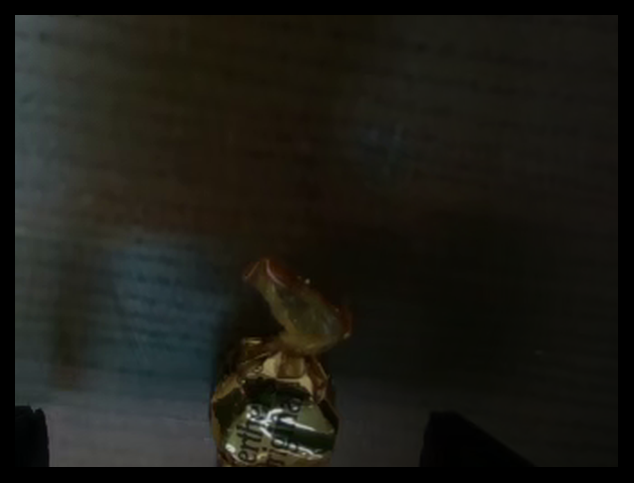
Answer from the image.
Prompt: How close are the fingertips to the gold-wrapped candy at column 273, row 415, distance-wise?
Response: About 0.8 centimeters from the gold-wrapped candy at column 273, row 415.

